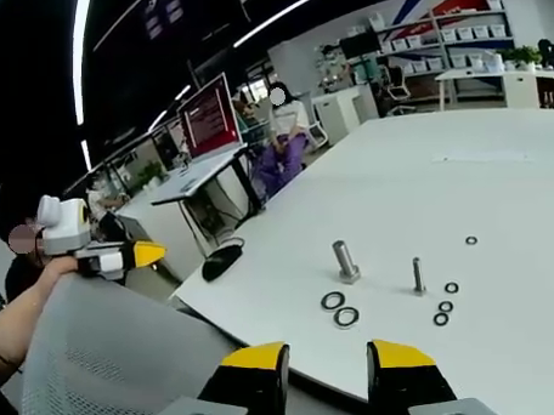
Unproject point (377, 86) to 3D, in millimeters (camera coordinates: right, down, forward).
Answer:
(1660, -2168, 3892)

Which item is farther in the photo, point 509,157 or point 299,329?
point 509,157

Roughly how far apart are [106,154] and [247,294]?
18.825 feet

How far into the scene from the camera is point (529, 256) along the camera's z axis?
0.731 feet

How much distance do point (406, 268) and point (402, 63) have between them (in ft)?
18.585

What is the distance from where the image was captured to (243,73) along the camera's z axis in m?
5.048

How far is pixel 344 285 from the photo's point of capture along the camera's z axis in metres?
0.364

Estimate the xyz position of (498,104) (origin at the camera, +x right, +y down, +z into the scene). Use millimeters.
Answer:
(3638, -1917, 2881)

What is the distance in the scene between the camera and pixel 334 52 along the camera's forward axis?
14.976 feet

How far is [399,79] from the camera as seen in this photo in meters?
3.958

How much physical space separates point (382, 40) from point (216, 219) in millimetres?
5065

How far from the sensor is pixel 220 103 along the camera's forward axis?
0.781 metres

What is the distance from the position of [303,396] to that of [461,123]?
0.997 m

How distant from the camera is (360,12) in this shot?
438.0 centimetres

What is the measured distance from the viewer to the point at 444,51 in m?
3.559

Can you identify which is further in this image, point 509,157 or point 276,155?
point 276,155

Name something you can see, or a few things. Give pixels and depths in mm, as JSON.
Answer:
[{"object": "threaded stud", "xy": [419, 276], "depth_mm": 269}]

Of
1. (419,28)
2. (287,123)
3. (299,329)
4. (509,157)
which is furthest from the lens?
(419,28)
